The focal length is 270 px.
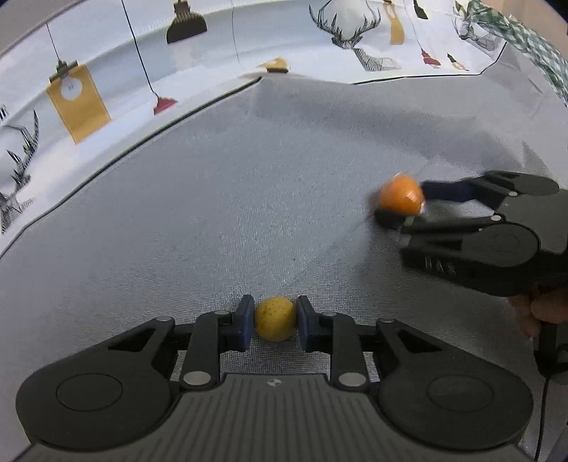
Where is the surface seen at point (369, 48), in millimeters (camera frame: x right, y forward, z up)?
(186, 407, 378)

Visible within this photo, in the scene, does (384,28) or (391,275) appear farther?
(384,28)

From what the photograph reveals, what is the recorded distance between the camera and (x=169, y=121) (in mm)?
249

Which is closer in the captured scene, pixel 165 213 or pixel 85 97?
pixel 165 213

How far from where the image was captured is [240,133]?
0.809ft

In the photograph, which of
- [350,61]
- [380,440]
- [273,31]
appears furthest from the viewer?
[350,61]

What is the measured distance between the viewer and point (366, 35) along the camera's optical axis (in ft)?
1.27

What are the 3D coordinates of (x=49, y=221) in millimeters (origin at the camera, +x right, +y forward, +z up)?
(-231, 194, 16)

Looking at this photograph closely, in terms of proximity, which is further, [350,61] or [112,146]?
[350,61]

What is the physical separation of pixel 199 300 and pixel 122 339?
0.09m

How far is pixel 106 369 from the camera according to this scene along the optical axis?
0.06 metres

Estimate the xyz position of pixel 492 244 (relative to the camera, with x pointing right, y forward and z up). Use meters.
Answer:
(0.117, 0.108, -0.004)

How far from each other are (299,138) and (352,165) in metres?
0.06

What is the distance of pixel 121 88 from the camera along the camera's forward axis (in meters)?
0.26

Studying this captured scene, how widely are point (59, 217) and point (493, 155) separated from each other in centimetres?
48.2

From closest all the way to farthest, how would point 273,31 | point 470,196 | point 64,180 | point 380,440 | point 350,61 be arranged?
point 380,440 → point 470,196 → point 64,180 → point 273,31 → point 350,61

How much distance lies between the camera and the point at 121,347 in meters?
0.07

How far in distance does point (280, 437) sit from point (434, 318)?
6.38 inches

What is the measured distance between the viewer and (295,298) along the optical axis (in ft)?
0.55

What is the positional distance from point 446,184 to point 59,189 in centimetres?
38.6

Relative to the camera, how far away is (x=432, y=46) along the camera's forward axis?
1.519 feet

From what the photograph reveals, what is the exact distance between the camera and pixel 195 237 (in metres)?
0.19

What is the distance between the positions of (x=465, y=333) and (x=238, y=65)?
40.9cm
